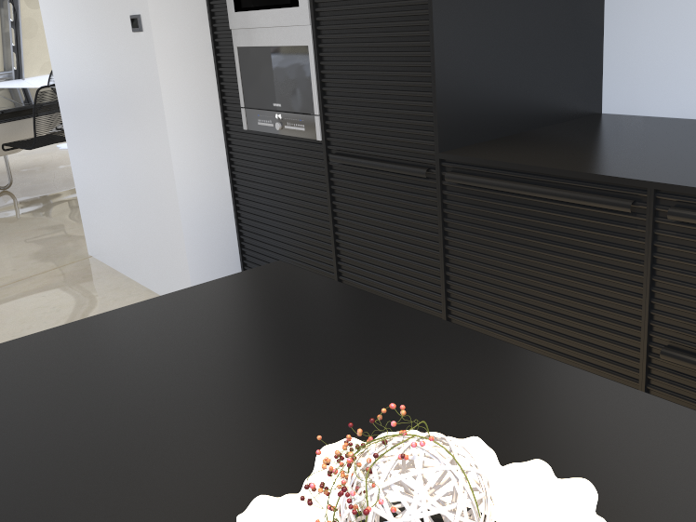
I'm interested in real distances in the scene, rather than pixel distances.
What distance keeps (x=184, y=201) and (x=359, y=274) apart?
985 millimetres

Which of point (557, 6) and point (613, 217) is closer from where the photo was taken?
point (613, 217)

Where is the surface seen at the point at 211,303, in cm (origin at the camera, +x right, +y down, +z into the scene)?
(-25, 8, 149)

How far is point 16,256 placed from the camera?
5123 mm

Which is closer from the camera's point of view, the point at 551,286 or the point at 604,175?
the point at 604,175

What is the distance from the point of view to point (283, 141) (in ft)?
11.1

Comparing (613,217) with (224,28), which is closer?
(613,217)

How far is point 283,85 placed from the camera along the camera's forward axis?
10.7 feet

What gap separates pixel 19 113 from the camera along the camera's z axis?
21.4 feet

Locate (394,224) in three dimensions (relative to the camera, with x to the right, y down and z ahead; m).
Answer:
(0.16, -0.13, 2.94)

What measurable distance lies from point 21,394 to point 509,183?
5.34ft

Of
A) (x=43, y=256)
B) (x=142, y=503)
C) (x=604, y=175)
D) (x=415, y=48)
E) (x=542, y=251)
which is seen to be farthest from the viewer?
(x=43, y=256)

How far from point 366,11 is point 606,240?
1.14 metres

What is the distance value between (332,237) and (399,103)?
2.30ft

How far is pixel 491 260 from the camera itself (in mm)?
2593

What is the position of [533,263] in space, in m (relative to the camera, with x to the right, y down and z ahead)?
(0.55, 0.01, 2.47)

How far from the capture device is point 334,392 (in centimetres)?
112

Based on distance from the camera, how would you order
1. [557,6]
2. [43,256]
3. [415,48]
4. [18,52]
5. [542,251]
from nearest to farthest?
1. [542,251]
2. [415,48]
3. [557,6]
4. [43,256]
5. [18,52]

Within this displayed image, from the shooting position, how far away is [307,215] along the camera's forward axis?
339 cm

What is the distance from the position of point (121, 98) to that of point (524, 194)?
2273 mm

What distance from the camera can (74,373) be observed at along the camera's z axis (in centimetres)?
124

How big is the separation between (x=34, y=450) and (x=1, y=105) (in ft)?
20.9

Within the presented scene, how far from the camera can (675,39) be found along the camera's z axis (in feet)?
9.26
